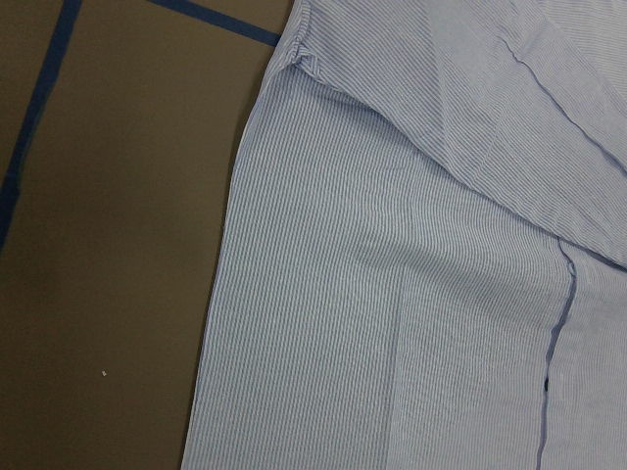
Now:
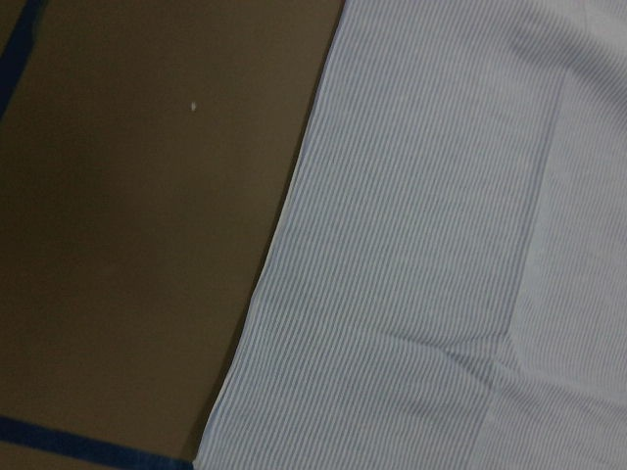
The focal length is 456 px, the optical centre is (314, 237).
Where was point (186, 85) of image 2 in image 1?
[96, 356]
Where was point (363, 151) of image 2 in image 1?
[248, 371]
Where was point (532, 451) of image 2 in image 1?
out of view
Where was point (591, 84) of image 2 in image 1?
[426, 272]
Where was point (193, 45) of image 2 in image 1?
[99, 322]
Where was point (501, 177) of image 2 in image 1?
[362, 363]
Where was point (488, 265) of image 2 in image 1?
[361, 437]
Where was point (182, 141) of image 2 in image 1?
[98, 401]
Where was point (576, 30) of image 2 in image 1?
[408, 233]
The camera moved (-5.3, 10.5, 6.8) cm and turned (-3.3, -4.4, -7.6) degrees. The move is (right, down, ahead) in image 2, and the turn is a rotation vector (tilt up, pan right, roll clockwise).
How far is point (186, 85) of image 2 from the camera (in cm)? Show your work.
Same point in image 1: (96, 356)
Lens distortion: small
Without the rotation = (96, 356) rotated by (3.3, 4.4, 7.6) degrees = (128, 299)
Parallax in y = 299 − 85 = 214 px
Pixels from centre = 299 − 237 = 62 px
Depth = (focal length × move down − pixels from centre × move ahead) ÷ parallax = (456 × 10.5 − 62 × 6.8) ÷ 214 = (4788 − 421.6) ÷ 214 = 4366.4 ÷ 214 = 20.4 cm
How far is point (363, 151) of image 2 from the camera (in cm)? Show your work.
Same point in image 1: (248, 371)
Lens distortion: small
Without the rotation = (248, 371) rotated by (3.3, 4.4, 7.6) degrees = (269, 335)
Parallax in y = 335 − 151 = 184 px
Pixels from centre = 335 − 237 = 98 px
Depth = (focal length × move down − pixels from centre × move ahead) ÷ parallax = (456 × 10.5 − 98 × 6.8) ÷ 184 = (4788 − 666.4) ÷ 184 = 4121.6 ÷ 184 = 22.4 cm
